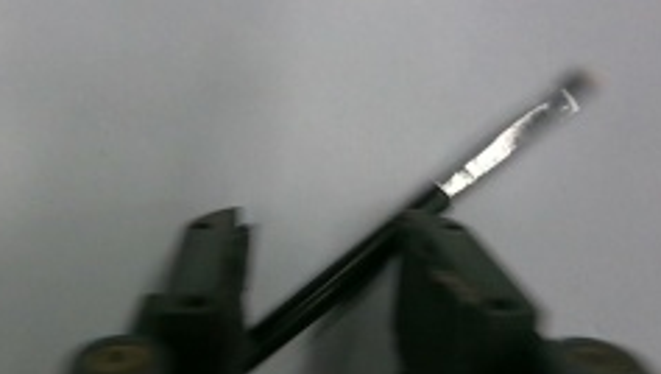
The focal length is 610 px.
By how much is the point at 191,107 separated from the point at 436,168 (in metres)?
0.047

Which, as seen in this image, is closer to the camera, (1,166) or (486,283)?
(486,283)

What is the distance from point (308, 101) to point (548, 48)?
46 mm

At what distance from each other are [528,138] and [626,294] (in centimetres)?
3.4

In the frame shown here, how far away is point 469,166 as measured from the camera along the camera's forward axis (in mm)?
116

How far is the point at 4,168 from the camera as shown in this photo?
10.7 centimetres

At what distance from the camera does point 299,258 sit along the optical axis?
11.0cm

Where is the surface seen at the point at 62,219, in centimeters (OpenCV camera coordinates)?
(-4.9, 0.6, 10.6)

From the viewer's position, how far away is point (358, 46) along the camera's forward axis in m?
0.118

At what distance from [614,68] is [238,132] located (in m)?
0.072

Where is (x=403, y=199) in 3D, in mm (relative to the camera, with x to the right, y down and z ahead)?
(13, 3, 114)

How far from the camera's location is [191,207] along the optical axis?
10.9cm

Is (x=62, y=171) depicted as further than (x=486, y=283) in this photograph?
Yes

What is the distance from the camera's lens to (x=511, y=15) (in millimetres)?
122

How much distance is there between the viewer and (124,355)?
0.065 metres

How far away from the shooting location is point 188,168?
0.362ft

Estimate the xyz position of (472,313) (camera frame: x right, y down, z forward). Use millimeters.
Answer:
(16, 15, 71)

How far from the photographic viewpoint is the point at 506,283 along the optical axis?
0.076 m

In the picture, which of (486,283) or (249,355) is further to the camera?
(249,355)

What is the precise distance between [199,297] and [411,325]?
0.032 metres
